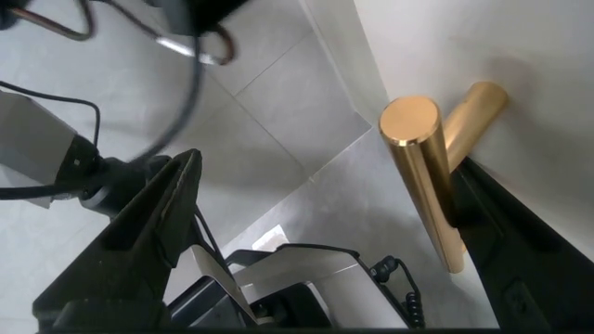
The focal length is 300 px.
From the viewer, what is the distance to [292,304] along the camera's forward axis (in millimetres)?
625

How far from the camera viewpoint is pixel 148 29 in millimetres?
593

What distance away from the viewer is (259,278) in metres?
0.67

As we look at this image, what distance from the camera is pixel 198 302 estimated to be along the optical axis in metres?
0.43

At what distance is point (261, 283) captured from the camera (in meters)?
0.66

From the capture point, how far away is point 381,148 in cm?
107.5

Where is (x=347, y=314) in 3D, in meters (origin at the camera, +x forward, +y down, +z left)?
(0.604, 0.297, -0.103)

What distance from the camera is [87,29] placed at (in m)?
0.55

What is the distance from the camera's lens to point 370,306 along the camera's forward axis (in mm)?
601

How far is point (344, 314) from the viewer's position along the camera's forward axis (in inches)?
23.89

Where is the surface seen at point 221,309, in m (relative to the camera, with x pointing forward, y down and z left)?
(0.442, 0.210, 0.109)

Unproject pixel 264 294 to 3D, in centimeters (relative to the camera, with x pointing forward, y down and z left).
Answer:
(64.6, 27.4, 6.8)
